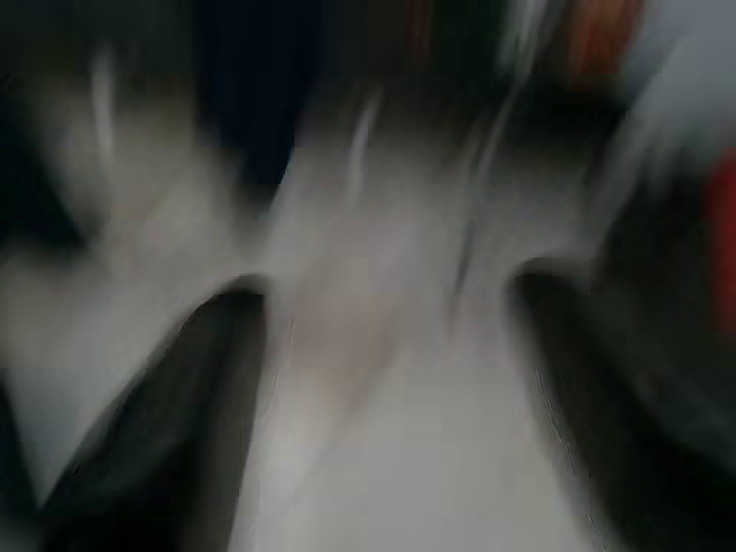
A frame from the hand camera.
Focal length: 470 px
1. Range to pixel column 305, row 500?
809 millimeters.
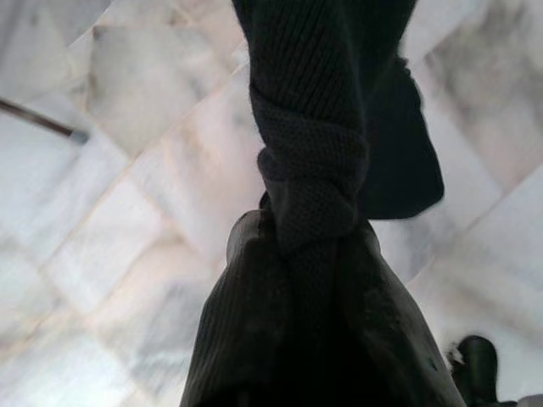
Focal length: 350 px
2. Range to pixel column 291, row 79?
61 millimeters.
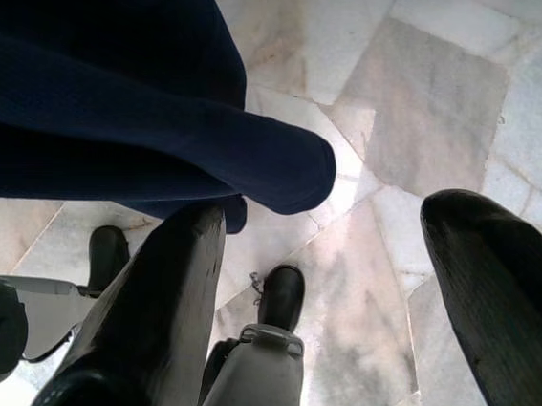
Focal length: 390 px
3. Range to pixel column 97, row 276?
625 millimeters.
